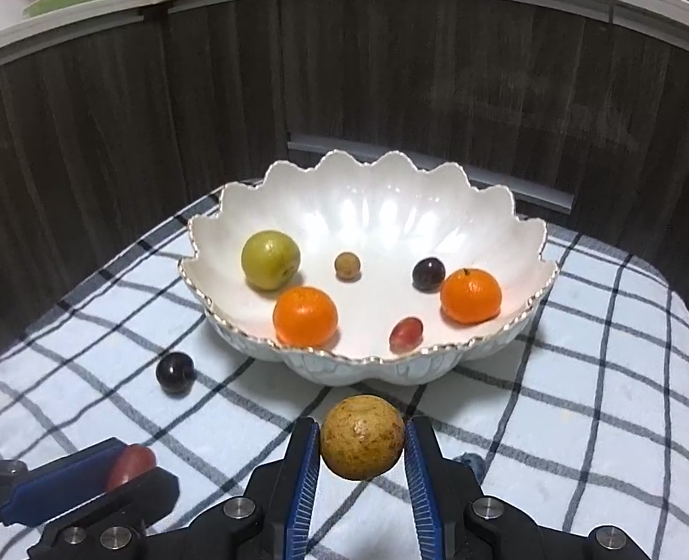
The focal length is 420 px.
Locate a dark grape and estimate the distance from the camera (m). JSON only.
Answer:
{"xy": [429, 274], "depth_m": 0.333}

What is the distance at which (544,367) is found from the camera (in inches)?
11.00

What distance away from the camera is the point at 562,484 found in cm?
20.1

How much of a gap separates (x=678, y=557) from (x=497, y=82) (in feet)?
2.165

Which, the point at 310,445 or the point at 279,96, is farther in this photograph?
the point at 279,96

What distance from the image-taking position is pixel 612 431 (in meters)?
0.226

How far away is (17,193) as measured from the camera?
0.667 metres

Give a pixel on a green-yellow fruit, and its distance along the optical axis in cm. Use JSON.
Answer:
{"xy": [270, 259], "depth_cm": 32.0}

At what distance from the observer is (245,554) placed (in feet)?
0.213

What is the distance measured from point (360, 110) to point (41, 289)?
0.803 metres

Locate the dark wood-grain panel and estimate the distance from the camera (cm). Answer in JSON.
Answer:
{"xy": [86, 135], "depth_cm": 78.2}

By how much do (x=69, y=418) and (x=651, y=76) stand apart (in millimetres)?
800

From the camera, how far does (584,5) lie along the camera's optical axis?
442 millimetres

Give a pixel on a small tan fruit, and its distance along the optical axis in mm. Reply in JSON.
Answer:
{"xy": [348, 265], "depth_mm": 347}

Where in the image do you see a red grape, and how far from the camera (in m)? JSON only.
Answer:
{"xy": [405, 335], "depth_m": 0.285}

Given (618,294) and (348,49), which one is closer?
(618,294)

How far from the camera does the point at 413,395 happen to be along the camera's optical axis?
0.877 ft

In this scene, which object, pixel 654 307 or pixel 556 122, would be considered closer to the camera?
pixel 654 307

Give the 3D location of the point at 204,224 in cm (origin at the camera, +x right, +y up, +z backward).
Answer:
(-11.6, 4.7, -33.2)

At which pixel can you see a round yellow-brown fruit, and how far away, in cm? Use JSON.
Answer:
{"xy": [361, 437], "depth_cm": 11.0}

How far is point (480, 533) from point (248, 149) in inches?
38.20

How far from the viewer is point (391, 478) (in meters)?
0.219

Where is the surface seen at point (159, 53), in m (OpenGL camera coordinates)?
(-0.470, 0.584, -0.872)
